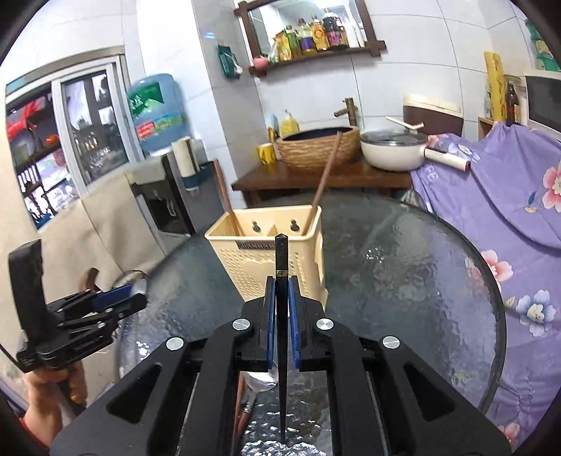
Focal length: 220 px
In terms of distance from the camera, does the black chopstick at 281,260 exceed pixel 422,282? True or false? False
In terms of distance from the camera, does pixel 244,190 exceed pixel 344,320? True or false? True
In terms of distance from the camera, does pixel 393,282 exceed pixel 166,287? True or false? False
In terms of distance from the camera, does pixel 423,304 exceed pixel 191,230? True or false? False
